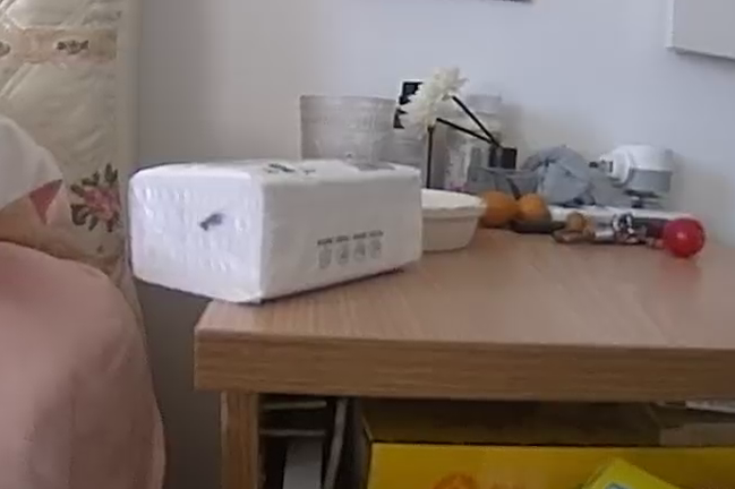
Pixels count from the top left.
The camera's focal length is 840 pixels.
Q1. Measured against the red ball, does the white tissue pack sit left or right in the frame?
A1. left

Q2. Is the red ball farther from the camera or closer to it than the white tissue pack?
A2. farther

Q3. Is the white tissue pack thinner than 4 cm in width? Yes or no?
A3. no

